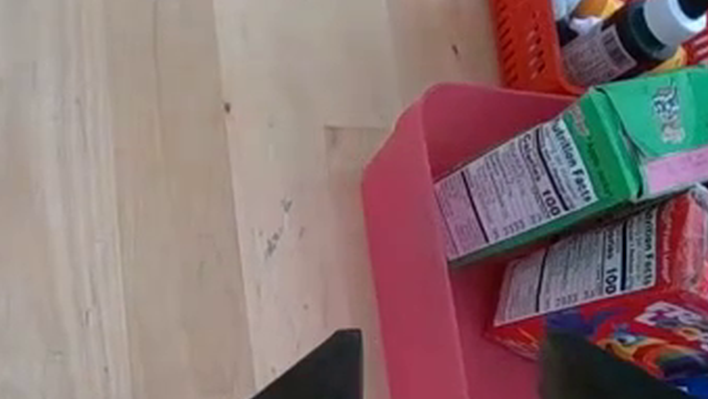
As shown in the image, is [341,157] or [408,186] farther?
[341,157]

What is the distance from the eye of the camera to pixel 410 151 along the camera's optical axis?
0.264 metres

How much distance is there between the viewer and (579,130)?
0.768ft

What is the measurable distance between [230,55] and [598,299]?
18.8 centimetres

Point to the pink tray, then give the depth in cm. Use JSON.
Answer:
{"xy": [433, 362], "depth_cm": 25.3}

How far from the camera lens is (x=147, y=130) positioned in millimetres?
281

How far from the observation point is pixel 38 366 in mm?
237

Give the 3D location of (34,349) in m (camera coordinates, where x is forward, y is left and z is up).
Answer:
(0.238, 0.111, -0.053)

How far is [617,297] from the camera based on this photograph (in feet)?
0.816

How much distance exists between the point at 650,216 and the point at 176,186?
0.185 meters

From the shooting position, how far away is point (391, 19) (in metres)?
0.358

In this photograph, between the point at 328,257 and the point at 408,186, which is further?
the point at 328,257

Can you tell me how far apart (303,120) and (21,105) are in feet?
0.378

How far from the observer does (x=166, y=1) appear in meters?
0.302

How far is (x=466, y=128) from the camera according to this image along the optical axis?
29.8 cm

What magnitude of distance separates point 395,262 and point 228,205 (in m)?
0.073

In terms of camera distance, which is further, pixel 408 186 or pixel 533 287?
pixel 533 287

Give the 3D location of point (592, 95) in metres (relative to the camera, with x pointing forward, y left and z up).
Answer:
(0.228, -0.081, 0.035)
